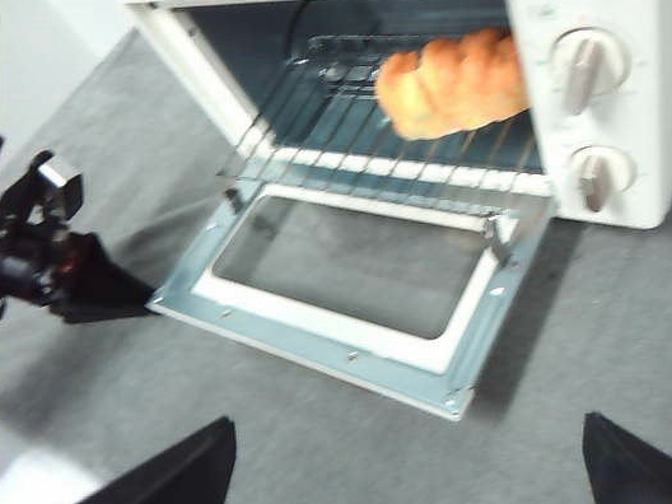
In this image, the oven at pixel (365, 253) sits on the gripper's left.
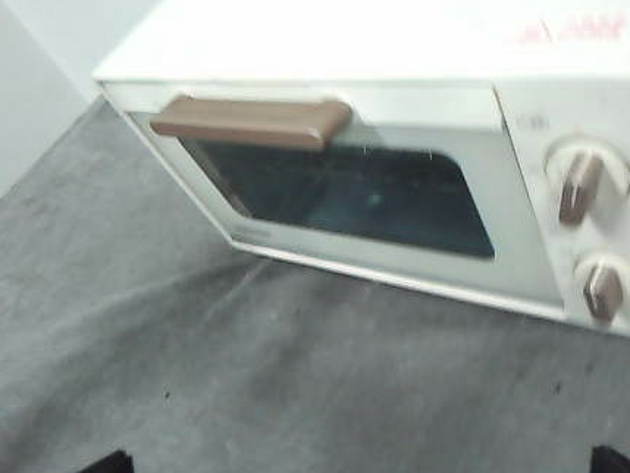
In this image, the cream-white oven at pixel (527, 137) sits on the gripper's right.
